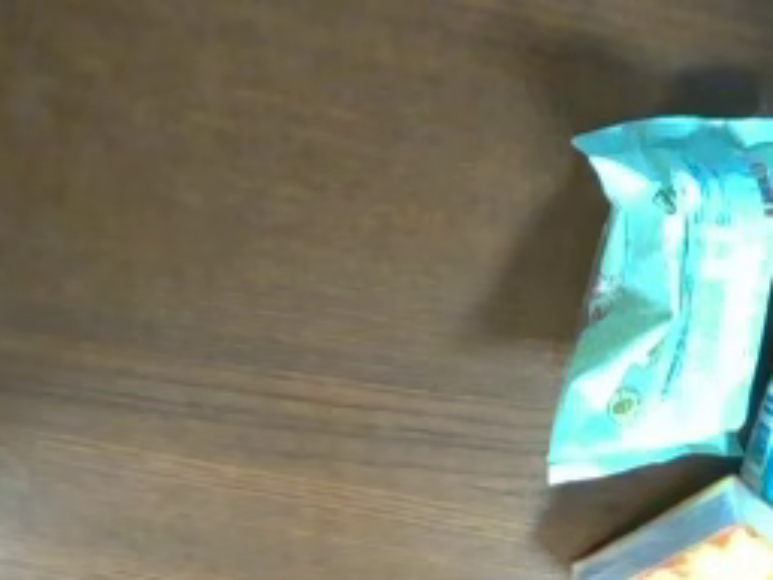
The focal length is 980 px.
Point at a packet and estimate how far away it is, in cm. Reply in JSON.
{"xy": [653, 409], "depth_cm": 31.7}
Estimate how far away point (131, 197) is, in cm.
33.9
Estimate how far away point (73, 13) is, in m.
0.327
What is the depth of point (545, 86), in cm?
33.9
